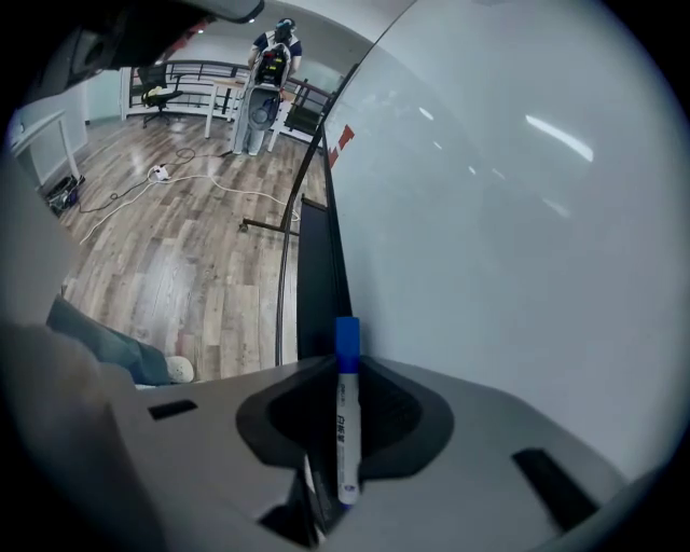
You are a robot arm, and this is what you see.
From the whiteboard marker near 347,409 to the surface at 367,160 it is two hundred fifty-six millimetres.
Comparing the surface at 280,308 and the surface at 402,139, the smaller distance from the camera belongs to the surface at 402,139.
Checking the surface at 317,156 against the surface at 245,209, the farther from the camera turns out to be the surface at 317,156.
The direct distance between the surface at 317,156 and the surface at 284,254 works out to two thousand seven hundred fifty-six millimetres.
